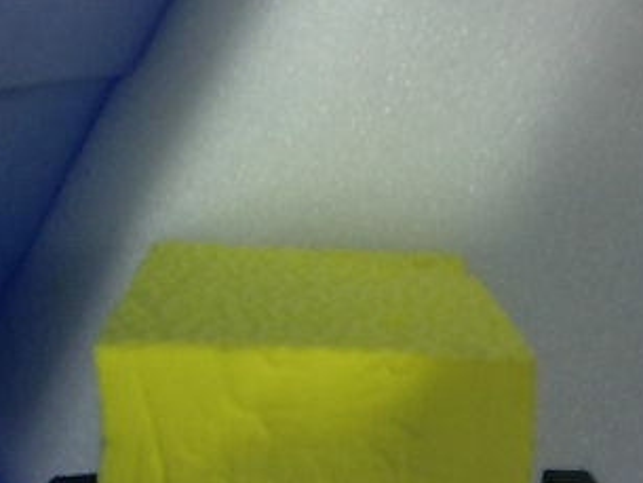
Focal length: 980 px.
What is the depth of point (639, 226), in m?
0.183
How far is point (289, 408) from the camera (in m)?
0.127
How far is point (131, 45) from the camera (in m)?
0.171
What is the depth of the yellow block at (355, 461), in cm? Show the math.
True size ≈ 5.6 cm
Edge pixels: (101, 456), (531, 466)
Size in the image = √((531 - 101)² + (466 - 456)²) = 430 px
Depth = focal length × true size / size in the image = 980 × 5.6 / 430 = 12.8 cm
